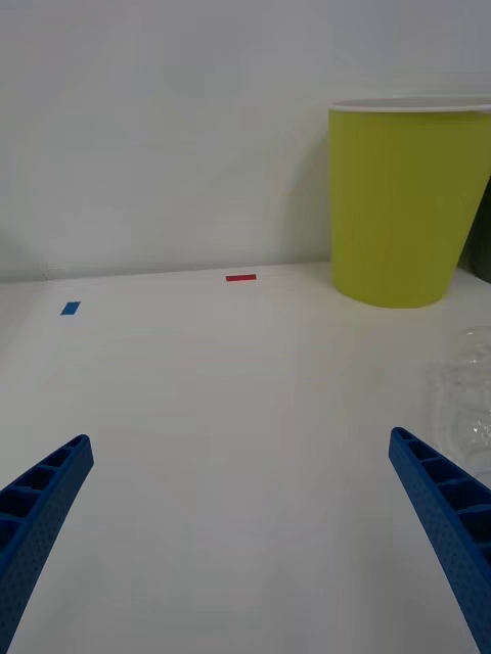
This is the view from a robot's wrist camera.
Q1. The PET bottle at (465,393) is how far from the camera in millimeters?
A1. 369 millimetres

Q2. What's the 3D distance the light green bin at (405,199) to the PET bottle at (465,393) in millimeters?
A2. 214 millimetres

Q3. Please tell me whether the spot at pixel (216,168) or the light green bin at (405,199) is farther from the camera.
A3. the spot at pixel (216,168)

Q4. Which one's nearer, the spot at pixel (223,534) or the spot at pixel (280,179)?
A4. the spot at pixel (223,534)

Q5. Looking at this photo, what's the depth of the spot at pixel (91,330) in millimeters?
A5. 498 millimetres

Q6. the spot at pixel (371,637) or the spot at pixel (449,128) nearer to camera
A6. the spot at pixel (371,637)

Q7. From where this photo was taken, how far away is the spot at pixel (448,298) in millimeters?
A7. 532 millimetres

